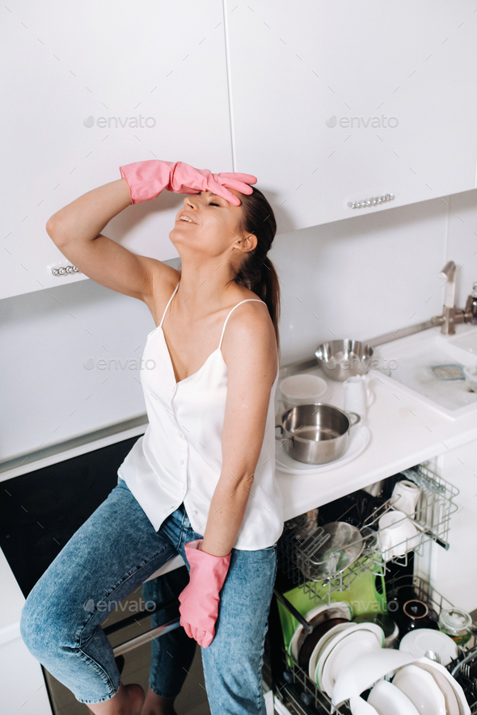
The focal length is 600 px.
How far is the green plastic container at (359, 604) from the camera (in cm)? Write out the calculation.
Edges: (281, 627), (386, 598)
Physical size ≈ 28.8 cm
Size in pixels = √((386 - 281)² + (627 - 598)²) = 109 px
Depth = focal length × physical size / size in pixels = 600 × 28.8 / 109 = 158.5 cm
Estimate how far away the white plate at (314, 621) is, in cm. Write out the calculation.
Edges: (288, 650), (348, 604)
Physical size ≈ 18.9 cm
Size in pixels = √((348 - 288)² + (650 - 604)²) = 76 px
Depth = focal length × physical size / size in pixels = 600 × 18.9 / 76 = 149.2 cm
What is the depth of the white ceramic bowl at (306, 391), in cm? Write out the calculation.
Edges: (281, 394), (326, 383)
Physical size ≈ 14.6 cm
Size in pixels = √((326 - 281)² + (394 - 383)²) = 46 px
Depth = focal length × physical size / size in pixels = 600 × 14.6 / 46 = 190.4 cm
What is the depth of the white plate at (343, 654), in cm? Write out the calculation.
Edges: (317, 685), (377, 625)
Physical size ≈ 21.3 cm
Size in pixels = √((377 - 317)² + (685 - 625)²) = 85 px
Depth = focal length × physical size / size in pixels = 600 × 21.3 / 85 = 150.4 cm
